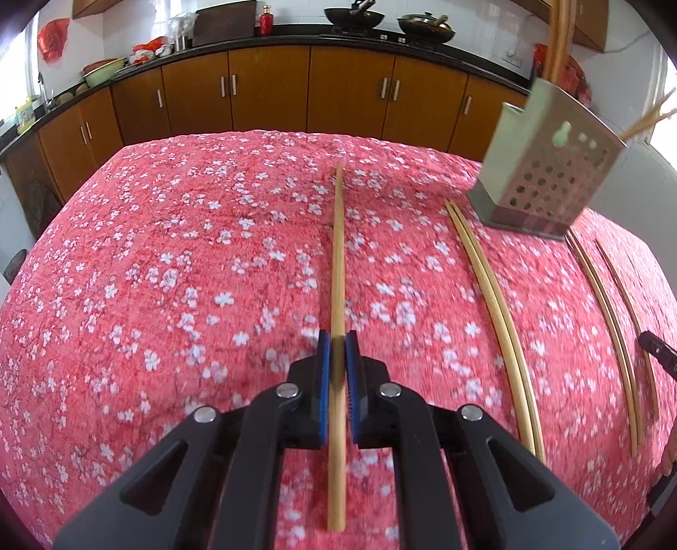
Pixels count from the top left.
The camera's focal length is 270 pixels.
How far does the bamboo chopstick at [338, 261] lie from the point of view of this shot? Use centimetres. Roughly 16.2cm from the viewpoint.
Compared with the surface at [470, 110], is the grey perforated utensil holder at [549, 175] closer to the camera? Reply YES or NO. YES.
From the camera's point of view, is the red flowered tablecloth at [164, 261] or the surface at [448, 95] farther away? The surface at [448, 95] is further away.
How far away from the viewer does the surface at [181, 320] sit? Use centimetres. Looks like 13.0cm.
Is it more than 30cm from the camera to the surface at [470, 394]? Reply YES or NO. NO.
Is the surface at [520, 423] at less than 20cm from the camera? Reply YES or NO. YES.
